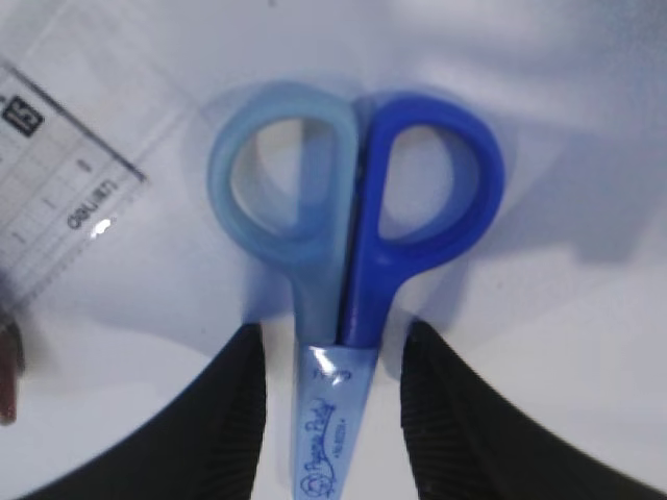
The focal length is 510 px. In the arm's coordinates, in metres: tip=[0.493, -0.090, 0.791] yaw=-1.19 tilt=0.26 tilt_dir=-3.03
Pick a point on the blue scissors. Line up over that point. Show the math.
Blue scissors: pixel (349, 261)
Where the gripper would land: (330, 338)
Offset right in the picture ≈ 0.003 m
Offset up in the picture ≈ 0.027 m
Picture right, in the arm's axes = (cos(yaw), sin(yaw)) = (cos(-1.19), sin(-1.19)) = (0.372, -0.928)
Picture up, in the arm's axes = (-sin(yaw), cos(yaw)) = (0.928, 0.372)
Move = offset right * picture right + offset up * picture up = 0.003 * (0.372, -0.928) + 0.027 * (0.928, 0.372) = (0.026, 0.007) m
Target = tip + move = (0.493, -0.090) + (0.026, 0.007) = (0.519, -0.083) m
Distance to move = sqrt(0.026^2 + 0.007^2) = 0.027 m
Lined up before the move (within 0.02 m)? 0.027 >= 0.02, so no
